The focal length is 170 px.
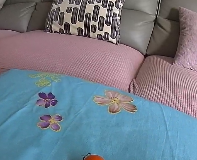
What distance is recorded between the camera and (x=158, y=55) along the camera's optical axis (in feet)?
2.923

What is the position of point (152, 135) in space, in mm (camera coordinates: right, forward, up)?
(94, 272, -92)

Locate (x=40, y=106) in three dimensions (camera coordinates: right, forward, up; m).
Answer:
(-0.104, 0.297, -0.046)

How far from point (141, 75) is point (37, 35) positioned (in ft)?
1.757

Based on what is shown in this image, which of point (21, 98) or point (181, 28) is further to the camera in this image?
point (181, 28)

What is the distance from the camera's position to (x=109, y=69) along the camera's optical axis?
53.2cm

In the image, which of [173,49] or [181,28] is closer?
[181,28]

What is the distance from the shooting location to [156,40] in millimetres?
907

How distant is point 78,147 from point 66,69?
300 mm

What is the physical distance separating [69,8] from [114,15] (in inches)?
8.65

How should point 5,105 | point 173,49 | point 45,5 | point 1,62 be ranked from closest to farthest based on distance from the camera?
point 5,105
point 1,62
point 173,49
point 45,5

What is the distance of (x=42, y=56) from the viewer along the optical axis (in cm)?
55.2

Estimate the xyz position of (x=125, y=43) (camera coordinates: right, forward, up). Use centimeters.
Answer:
(14.4, 91.6, 20.6)

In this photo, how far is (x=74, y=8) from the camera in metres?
0.806

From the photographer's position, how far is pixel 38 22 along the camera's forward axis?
1060mm

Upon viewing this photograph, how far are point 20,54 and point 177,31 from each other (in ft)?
2.520

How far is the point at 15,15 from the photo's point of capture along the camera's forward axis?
107.4 cm

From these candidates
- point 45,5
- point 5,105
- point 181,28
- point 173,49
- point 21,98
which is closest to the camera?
point 5,105

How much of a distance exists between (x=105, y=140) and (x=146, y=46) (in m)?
0.789

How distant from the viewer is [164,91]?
1.508 ft

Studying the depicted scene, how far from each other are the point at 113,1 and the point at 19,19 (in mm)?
665

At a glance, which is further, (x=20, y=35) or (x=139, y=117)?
(x=20, y=35)

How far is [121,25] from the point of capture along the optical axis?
89.9 cm
